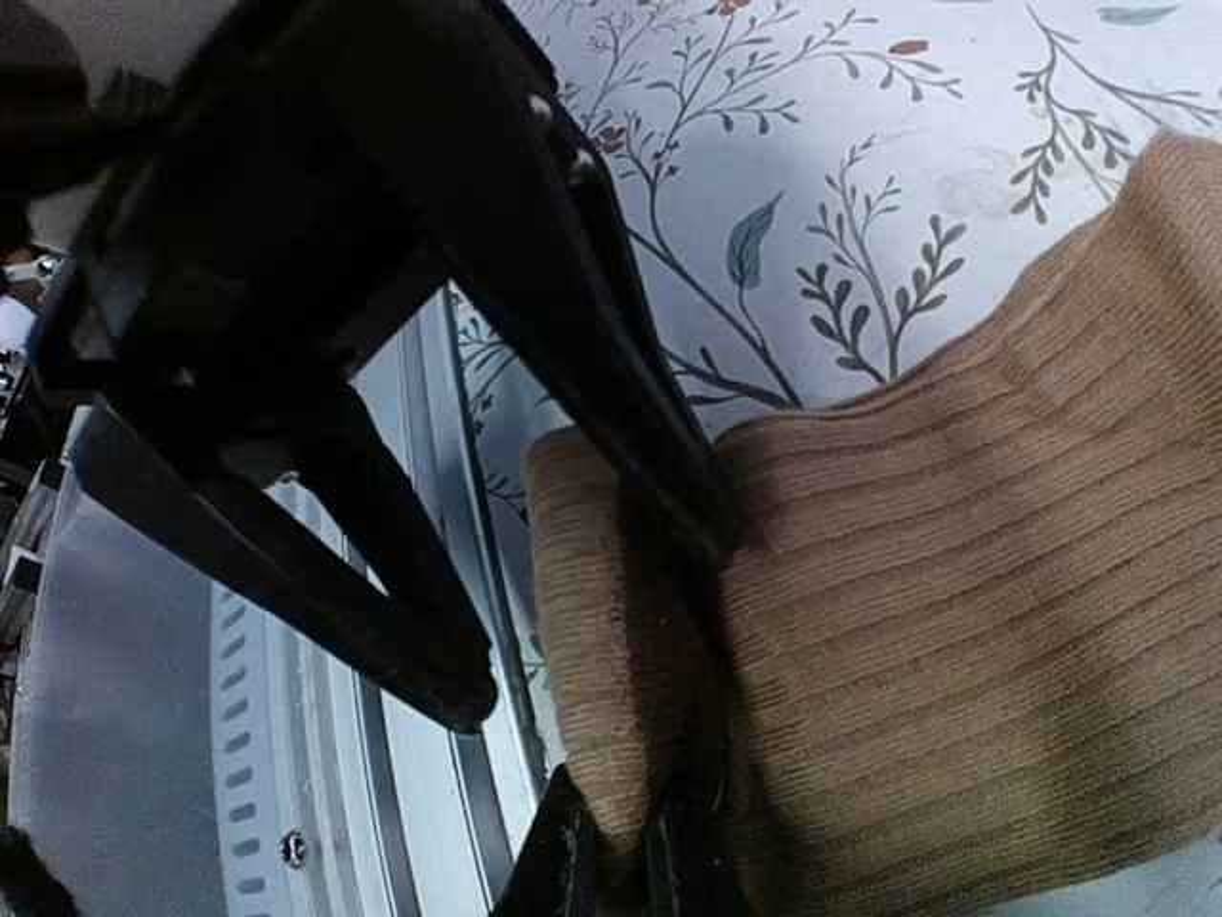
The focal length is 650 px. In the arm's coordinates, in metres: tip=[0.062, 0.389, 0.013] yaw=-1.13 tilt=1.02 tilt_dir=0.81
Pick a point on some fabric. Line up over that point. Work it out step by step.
Fabric: at (974, 597)
Spot straight below the gripper: (653, 784)
Gap right in the image ≈ 0.056 m
Gap up in the image ≈ 0.022 m
Image right, in the arm's axes = (cos(yaw), sin(yaw)) = (cos(-1.13), sin(-1.13)) = (0.427, -0.904)
Image up, in the arm's axes = (-sin(yaw), cos(yaw)) = (0.904, 0.427)
Move = gap right * image right + gap up * image up = 0.056 * (0.427, -0.904) + 0.022 * (0.904, 0.427) = (0.044, -0.041) m
Goal = tip + move = (0.062, 0.389) + (0.044, -0.041) = (0.106, 0.348) m
Length of the move = sqrt(0.044^2 + (-0.041)^2) = 0.060 m
Lined up before moving (within 0.02 m)? 0.060 >= 0.02, so no
